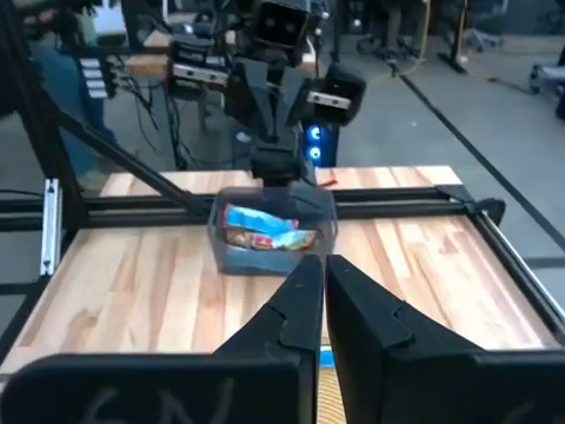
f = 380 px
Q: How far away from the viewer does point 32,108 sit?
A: The depth is 55.2 centimeters.
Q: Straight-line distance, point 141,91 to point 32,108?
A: 123.1 centimeters or so.
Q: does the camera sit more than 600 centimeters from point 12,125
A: no
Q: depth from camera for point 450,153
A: It's about 267.5 centimeters away.
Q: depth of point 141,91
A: About 169.2 centimeters from the camera.
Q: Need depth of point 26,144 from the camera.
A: Roughly 276.0 centimeters from the viewpoint.
